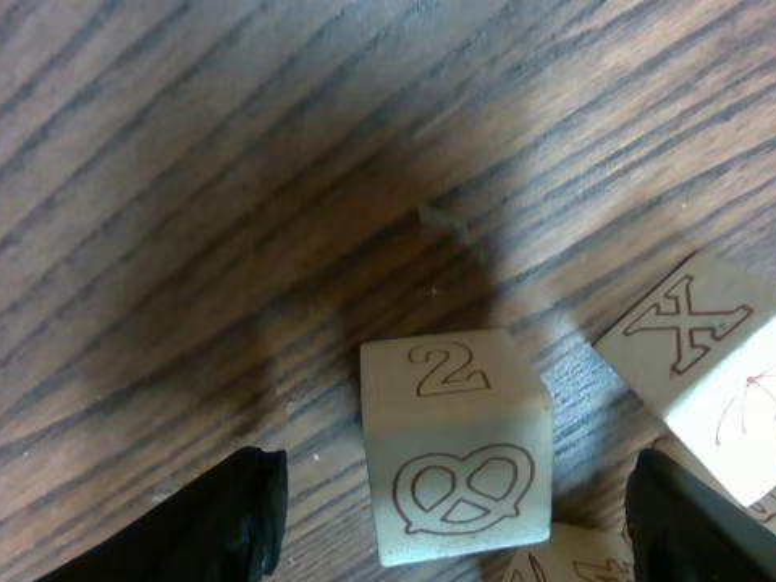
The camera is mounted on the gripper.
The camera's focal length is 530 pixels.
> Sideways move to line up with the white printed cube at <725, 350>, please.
4.9cm right
